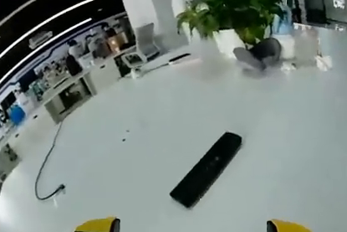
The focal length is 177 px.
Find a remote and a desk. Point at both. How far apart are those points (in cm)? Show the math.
Remote: pixel (207, 168), depth ≈ 27.1 cm
Desk: pixel (320, 168), depth ≈ 21.5 cm
Difference in the image plane ≈ 17.1 cm
Depth difference = 27.1 - 21.5 = 5.6 cm
Distance = √(difference in the image plane² + depth difference²) = √(17.1² + 5.6²) = 18.0 cm
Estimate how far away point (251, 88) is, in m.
0.437
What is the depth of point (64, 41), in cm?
399.9
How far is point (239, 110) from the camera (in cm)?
37.7
